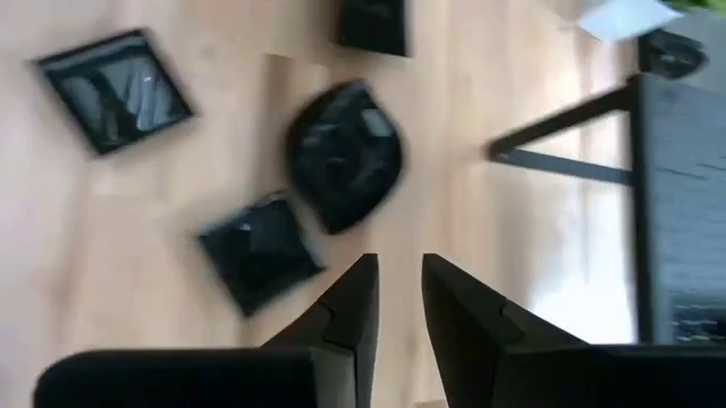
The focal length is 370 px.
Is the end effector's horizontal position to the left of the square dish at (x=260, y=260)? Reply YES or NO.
NO
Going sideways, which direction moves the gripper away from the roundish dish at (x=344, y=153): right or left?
right
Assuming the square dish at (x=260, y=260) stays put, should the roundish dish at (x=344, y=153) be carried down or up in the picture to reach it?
down
